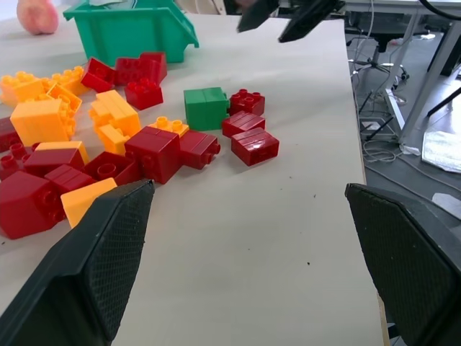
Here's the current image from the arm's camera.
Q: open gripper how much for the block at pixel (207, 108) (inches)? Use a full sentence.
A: The block at pixel (207, 108) has a width of 1.6 inches.
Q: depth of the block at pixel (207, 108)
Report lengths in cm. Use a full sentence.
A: The block at pixel (207, 108) has a depth from the camera of 26.9 centimetres.
